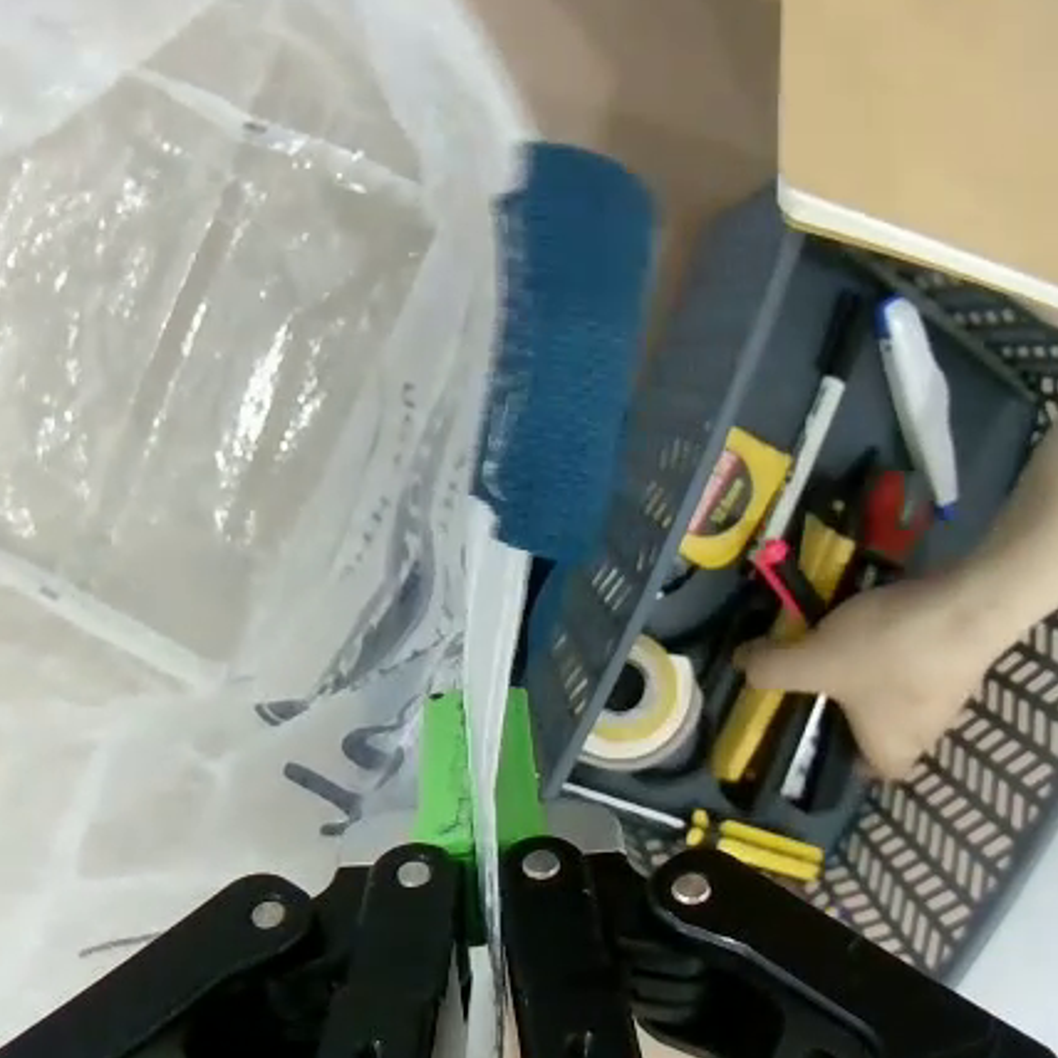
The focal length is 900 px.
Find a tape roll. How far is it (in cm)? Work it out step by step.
Location: (645, 729)
Opposite edges: (627, 768), (683, 658)
Span in the image = sqrt((683 - 627)**2 + (768 - 658)**2) = 123 px
True span ~ 4.8 cm
Distance from the camera = focal length * true span / span in the image = 900 * 4.8 / 123 = 35.1 cm
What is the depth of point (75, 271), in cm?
26.9
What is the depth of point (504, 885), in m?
0.097
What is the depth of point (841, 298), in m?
0.309
